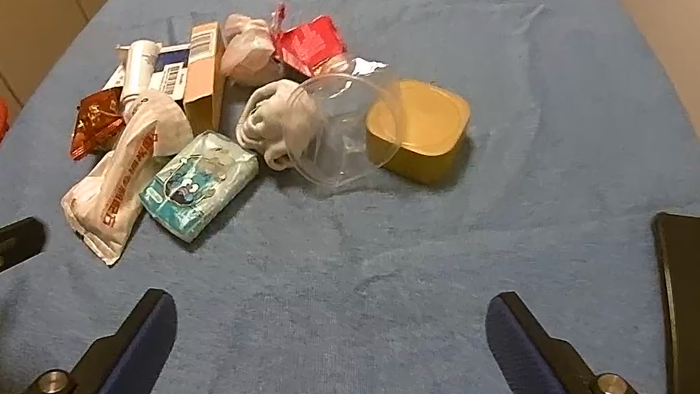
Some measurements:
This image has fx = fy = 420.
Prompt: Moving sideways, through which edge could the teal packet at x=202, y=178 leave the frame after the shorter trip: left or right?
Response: Left.

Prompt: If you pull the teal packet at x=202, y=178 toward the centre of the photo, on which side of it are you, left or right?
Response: Right.

